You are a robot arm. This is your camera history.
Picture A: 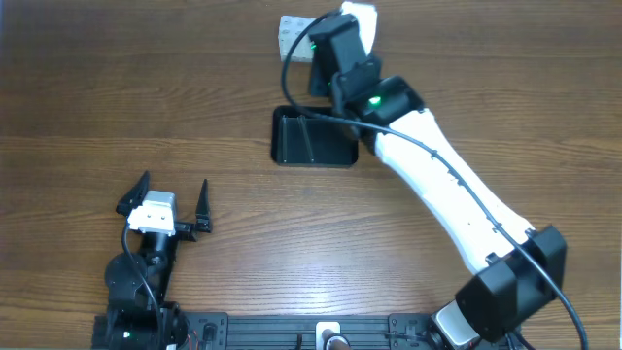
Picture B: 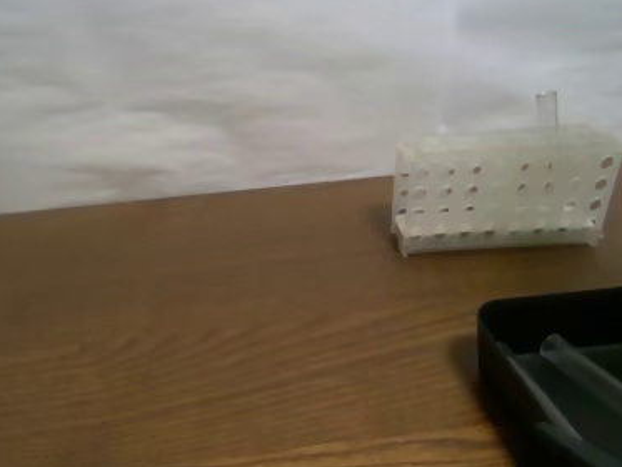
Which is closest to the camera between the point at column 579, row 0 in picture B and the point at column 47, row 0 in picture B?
The point at column 47, row 0 in picture B.
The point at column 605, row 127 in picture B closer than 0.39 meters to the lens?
No.
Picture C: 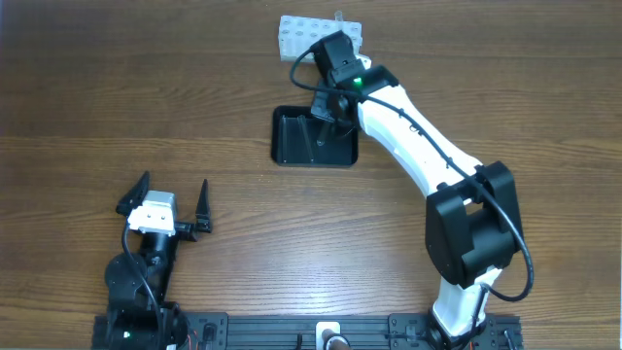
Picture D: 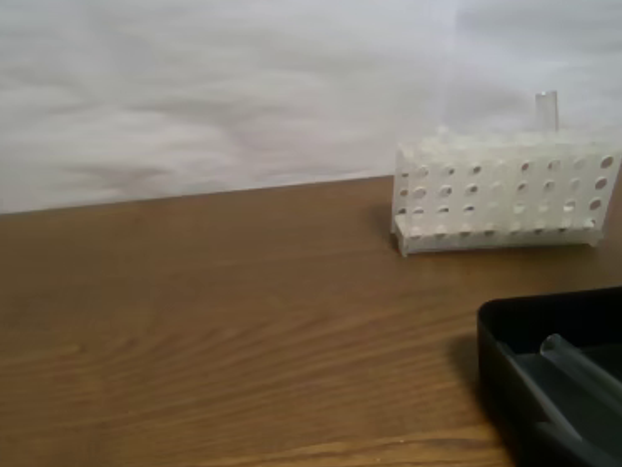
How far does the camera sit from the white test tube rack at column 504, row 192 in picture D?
0.488 meters.
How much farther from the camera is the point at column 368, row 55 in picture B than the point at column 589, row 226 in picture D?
0.090 meters.
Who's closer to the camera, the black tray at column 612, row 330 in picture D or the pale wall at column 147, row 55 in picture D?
The black tray.
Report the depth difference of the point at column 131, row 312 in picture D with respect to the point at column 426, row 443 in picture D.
0.112 meters.
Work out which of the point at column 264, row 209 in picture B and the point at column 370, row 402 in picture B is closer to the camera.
The point at column 370, row 402 in picture B.
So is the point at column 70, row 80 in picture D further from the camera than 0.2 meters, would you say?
Yes.
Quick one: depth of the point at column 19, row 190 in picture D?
0.586 meters.
